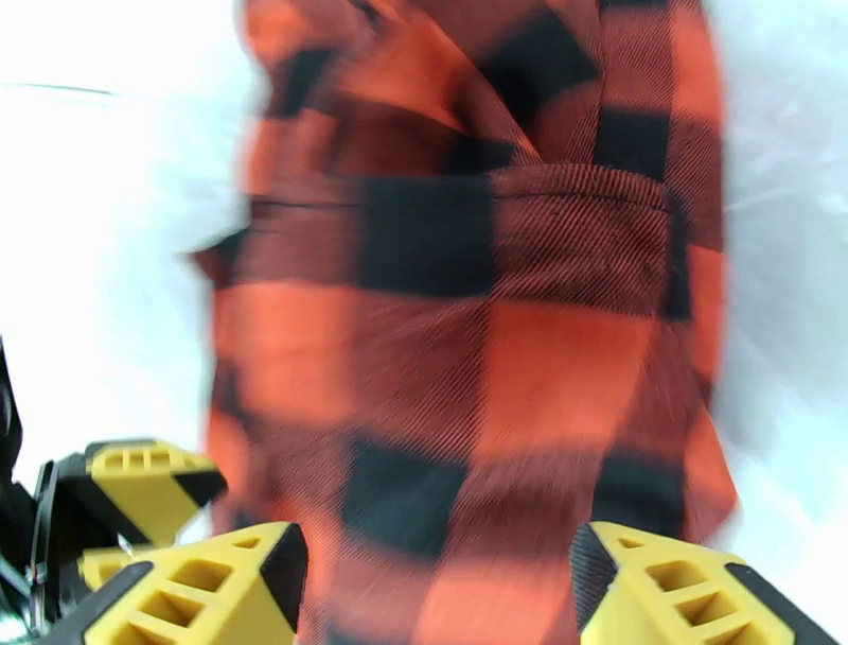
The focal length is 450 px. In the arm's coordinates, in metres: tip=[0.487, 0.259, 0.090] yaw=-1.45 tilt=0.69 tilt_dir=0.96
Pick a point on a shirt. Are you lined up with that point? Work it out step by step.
Shirt: pixel (478, 318)
Going straight down, the gripper lands at: (496, 505)
Error right in the image ≈ -0.008 m
Error up in the image ≈ 0.049 m
Image right, in the arm's axes = (cos(yaw), sin(yaw)) = (cos(-1.45), sin(-1.45)) = (0.121, -0.993)
Image up, in the arm's axes = (-sin(yaw), cos(yaw)) = (0.993, 0.121)
Move = error right * image right + error up * image up = -0.008 * (0.121, -0.993) + 0.049 * (0.993, 0.121) = (0.048, 0.014) m
Goal = tip + move = (0.487, 0.259) + (0.048, 0.014) = (0.535, 0.273) m
Length of the move = sqrt(0.048^2 + 0.014^2) = 0.050 m
Lined up (within 0.02 m)? 0.050 >= 0.02, so no
